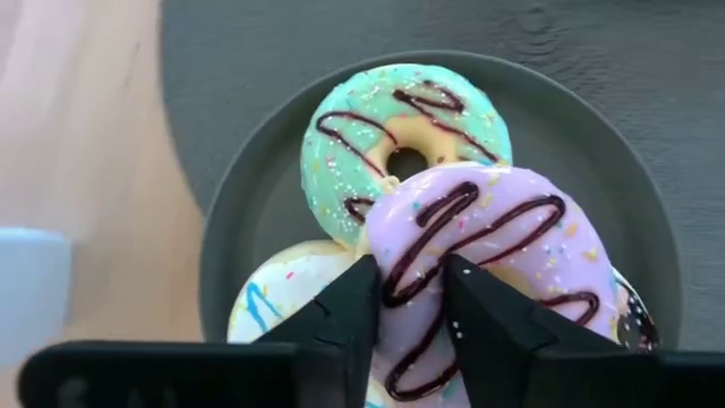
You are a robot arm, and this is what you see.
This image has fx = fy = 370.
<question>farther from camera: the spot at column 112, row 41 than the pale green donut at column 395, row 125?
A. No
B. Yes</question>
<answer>B</answer>
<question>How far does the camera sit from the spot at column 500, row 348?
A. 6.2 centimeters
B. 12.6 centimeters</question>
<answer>A</answer>
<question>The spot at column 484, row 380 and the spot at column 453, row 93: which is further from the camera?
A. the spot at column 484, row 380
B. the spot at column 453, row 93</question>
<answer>B</answer>
